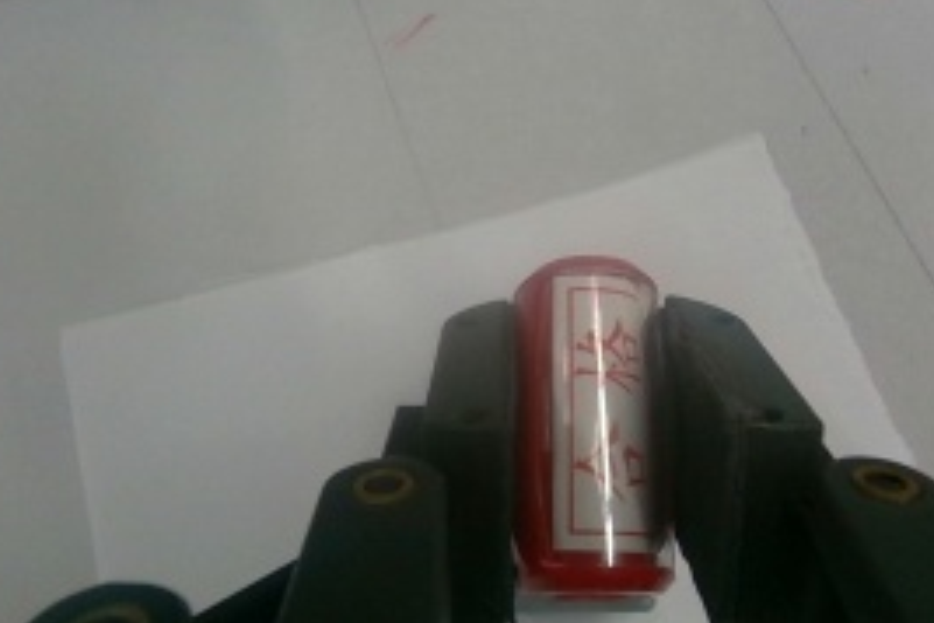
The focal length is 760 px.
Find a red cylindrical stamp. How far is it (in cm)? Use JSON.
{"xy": [589, 519], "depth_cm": 8.6}
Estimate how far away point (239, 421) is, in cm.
14.0
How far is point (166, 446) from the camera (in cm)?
13.8
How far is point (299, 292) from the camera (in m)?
0.149
